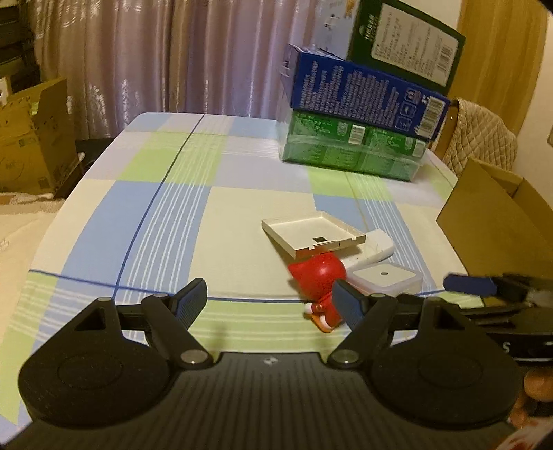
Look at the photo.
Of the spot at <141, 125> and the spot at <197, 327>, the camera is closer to the spot at <197, 327>.
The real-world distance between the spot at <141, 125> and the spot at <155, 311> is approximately 0.51m.
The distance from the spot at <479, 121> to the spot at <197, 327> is 0.84m.
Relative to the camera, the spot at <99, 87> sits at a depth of 1.07m.
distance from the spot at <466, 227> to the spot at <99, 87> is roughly 1.65m
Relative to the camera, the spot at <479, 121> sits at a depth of 0.53m.
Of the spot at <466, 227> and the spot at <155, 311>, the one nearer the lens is the spot at <155, 311>.
